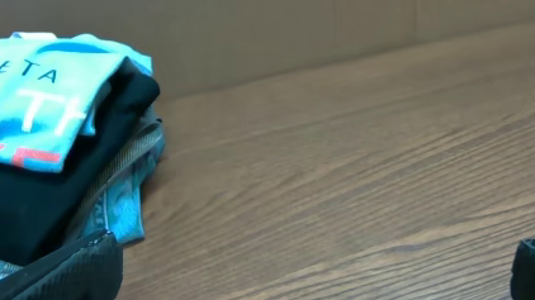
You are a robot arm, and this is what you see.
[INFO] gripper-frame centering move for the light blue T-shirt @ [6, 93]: left 22.0 centimetres, down 4.4 centimetres
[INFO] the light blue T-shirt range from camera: 28.7 centimetres
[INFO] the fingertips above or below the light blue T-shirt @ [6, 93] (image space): below
